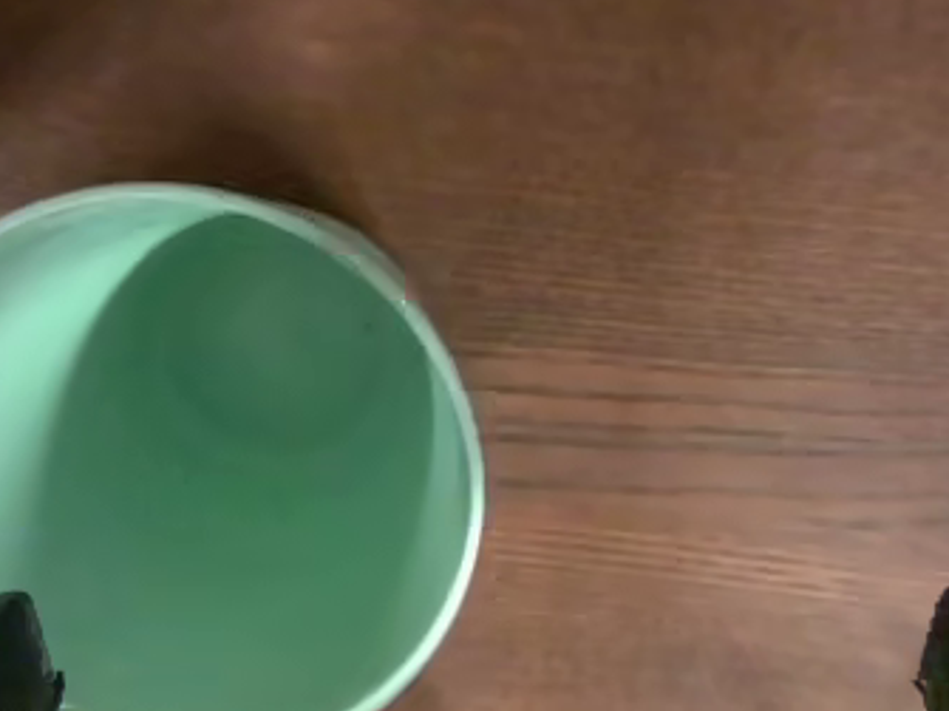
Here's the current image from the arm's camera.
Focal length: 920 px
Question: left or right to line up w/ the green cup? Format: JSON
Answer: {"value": "left"}

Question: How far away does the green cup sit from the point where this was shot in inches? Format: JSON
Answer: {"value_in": 7.3}

